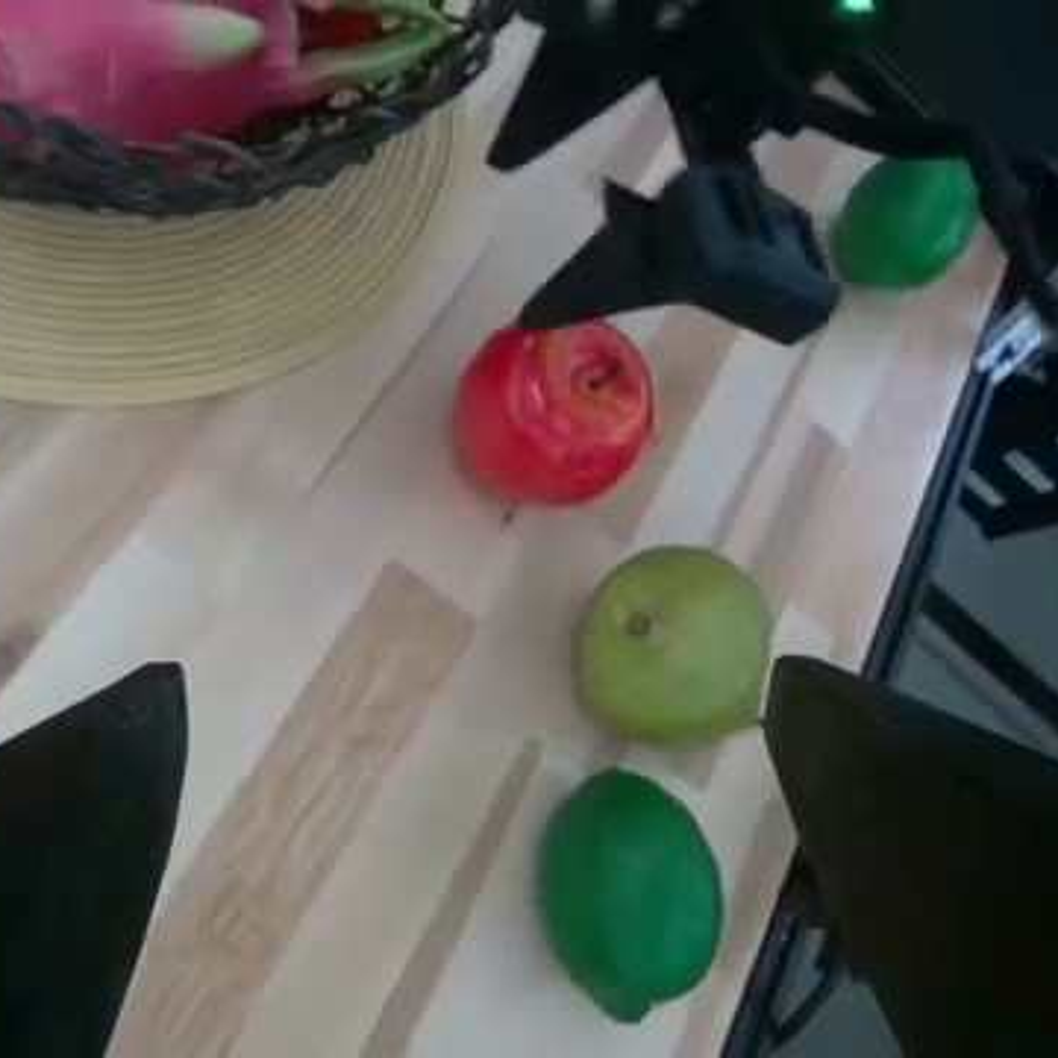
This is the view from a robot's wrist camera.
<question>What would you say the width of the green pear at column 671, row 659 is? Report lengths in cm. Round it. Say it as you would aloud.</question>
<answer>seven centimetres</answer>
<question>Tell me the distance between the camera and the basket. Report lengths in cm. Round it. Say it as you would aloud.</question>
<answer>twenty-nine centimetres</answer>
<question>Along the viewing direction, how far away is the green pear at column 671, row 659? Report lengths in cm. Round it. Say it as you would aloud.</question>
<answer>thirty-six centimetres</answer>
<question>camera to the dragon fruit distance pls
Report lengths in cm. Round it. Say it as you would aloud.</question>
<answer>twenty-nine centimetres</answer>
<question>What is the true 3D distance from the green pear at column 671, row 659 to the red apple at column 553, row 409? Report lengths in cm. Round it. Say it as you would aloud.</question>
<answer>eleven centimetres</answer>
